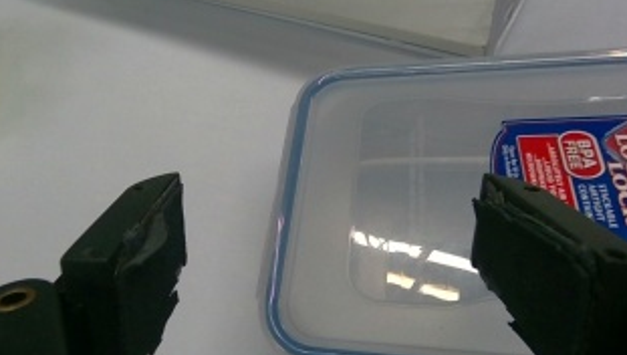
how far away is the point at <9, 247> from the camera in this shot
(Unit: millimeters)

260

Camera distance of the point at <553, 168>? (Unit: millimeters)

142

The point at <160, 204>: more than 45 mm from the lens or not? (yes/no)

Yes.

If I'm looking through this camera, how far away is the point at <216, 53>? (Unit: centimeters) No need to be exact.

32

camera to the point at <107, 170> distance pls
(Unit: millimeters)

279

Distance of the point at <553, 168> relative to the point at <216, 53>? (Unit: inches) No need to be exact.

10

